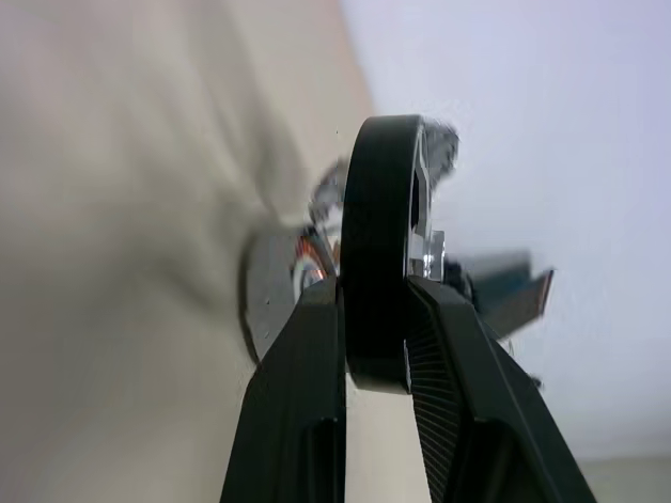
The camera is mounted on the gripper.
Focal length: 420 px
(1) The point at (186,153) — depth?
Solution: 174 mm
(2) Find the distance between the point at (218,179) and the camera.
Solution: 196 mm
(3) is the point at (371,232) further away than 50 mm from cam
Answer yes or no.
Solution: Yes
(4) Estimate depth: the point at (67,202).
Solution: 114 mm
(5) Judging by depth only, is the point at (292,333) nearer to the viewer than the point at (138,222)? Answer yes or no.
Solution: Yes
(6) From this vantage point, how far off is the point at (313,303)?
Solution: 81 mm
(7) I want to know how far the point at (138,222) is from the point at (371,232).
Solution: 85 mm
